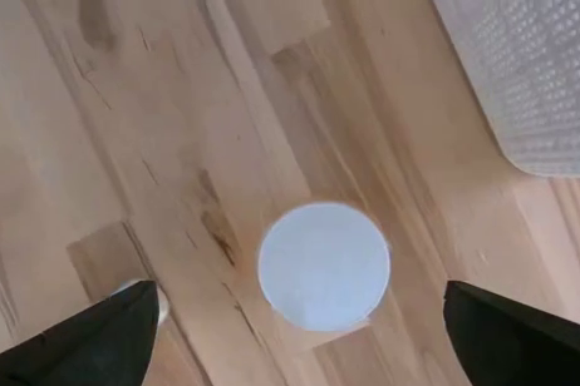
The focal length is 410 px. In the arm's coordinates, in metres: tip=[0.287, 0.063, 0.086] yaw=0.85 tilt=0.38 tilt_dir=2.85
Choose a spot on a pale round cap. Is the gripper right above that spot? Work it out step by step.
Pale round cap: pixel (324, 266)
Spot straight below the gripper: (314, 279)
Gap right in the picture ≈ 0.003 m
Gap up in the picture ≈ 0.004 m
Picture right, in the arm's axes = (cos(yaw), sin(yaw)) = (cos(0.85), sin(0.85)) = (0.660, 0.751)
Picture up, in the arm's axes = (-sin(yaw), cos(yaw)) = (-0.751, 0.660)
Move = gap right × picture right + gap up × picture up = 0.003 × (0.660, 0.751) + 0.004 × (-0.751, 0.660) = (-0.001, 0.005) m
Goal = tip + move = (0.287, 0.063) + (-0.001, 0.005) = (0.286, 0.068) m
Length of the move = √((-0.001)² + 0.005²) = 0.005 m
Lined up (within 0.02 m)? 0.005 < 0.02, so yes
